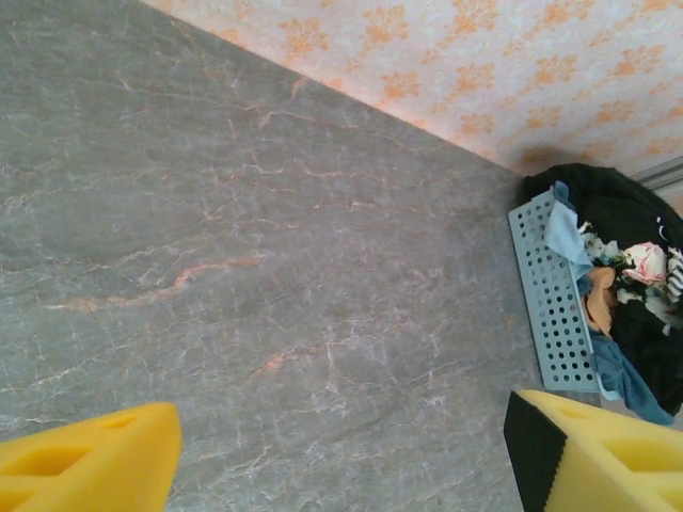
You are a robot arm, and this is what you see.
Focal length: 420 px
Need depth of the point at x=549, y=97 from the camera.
55.9 cm
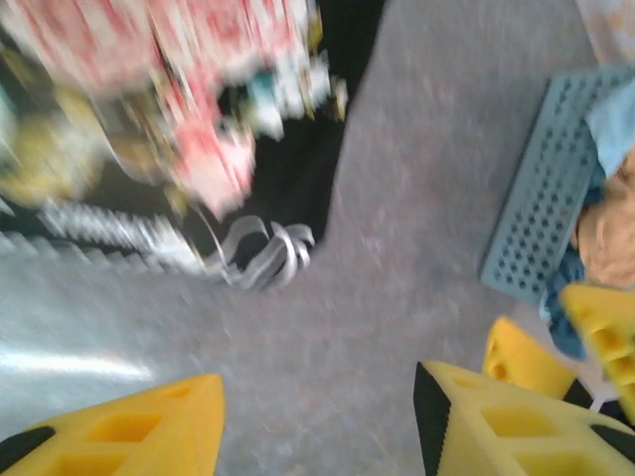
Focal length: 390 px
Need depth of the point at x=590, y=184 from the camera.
41.4 cm
